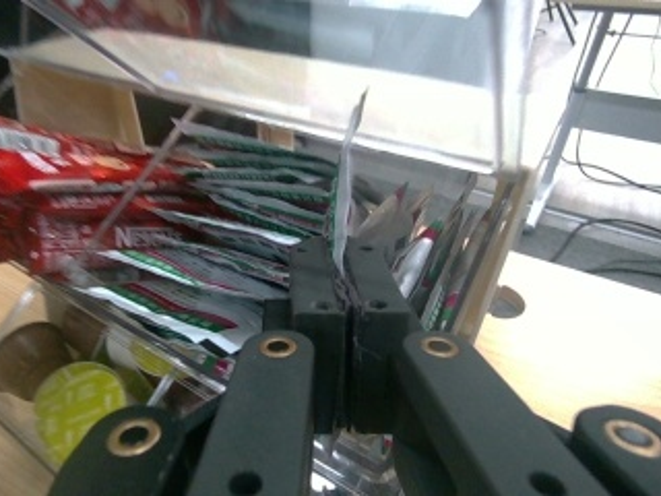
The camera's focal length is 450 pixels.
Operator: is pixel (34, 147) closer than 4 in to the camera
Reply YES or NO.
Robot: NO
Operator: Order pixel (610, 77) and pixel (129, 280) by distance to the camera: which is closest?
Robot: pixel (129, 280)
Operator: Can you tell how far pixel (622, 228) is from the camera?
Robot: 66.8 in
